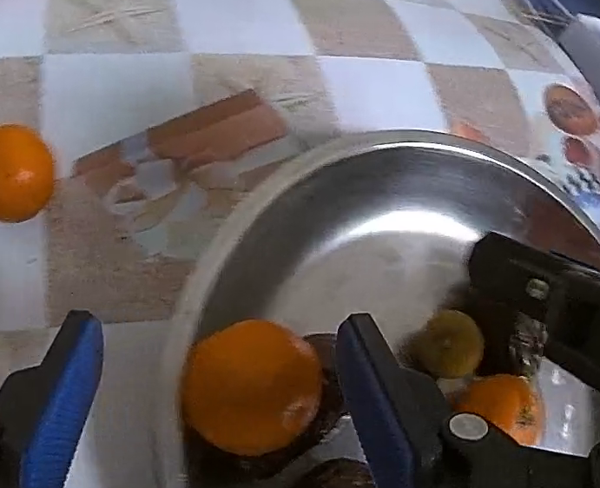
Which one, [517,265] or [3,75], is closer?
[517,265]

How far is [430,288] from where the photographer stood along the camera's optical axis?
9.11 inches

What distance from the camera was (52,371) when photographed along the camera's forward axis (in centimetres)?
8.4

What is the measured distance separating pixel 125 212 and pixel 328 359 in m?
0.096

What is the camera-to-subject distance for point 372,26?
0.937 ft

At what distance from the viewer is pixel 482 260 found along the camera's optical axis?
0.167 meters

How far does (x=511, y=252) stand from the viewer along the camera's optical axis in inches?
6.18

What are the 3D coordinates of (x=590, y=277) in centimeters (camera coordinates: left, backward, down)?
(-5.9, -9.7, 0.8)

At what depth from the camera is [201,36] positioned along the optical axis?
0.243 meters

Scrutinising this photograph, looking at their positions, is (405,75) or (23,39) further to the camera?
(405,75)

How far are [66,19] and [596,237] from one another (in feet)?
0.923

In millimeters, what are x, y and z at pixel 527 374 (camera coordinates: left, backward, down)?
(-97, -207, 56)

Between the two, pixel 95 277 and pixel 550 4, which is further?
pixel 550 4

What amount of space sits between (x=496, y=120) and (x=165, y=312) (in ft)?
0.696

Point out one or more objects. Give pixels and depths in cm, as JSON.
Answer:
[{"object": "orange", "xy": [254, 385], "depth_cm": 14.0}, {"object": "checkered tablecloth", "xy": [108, 4], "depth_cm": 23.6}, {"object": "steel bowl", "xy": [385, 170], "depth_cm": 22.0}]

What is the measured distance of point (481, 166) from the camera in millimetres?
234

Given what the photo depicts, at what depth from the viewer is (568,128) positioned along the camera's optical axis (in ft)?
1.010

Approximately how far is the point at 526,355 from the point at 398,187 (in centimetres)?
9.2
